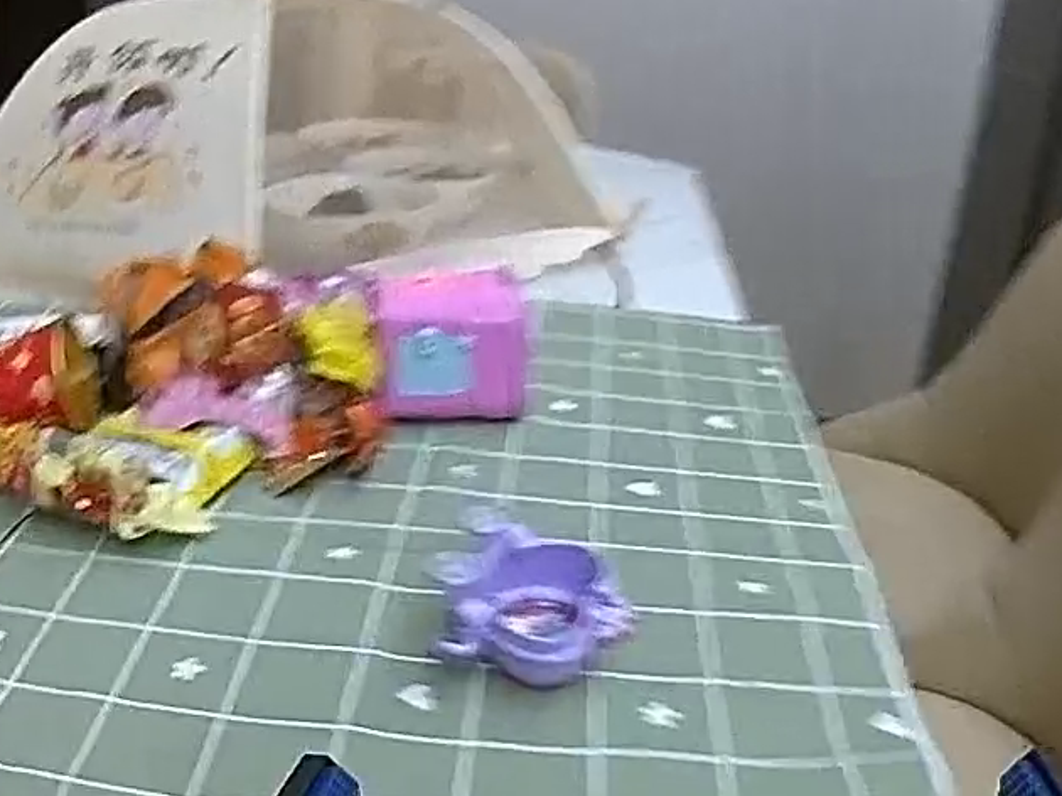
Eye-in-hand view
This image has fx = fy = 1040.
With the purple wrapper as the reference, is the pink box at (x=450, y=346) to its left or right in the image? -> right
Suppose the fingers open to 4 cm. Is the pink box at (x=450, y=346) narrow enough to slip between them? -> no
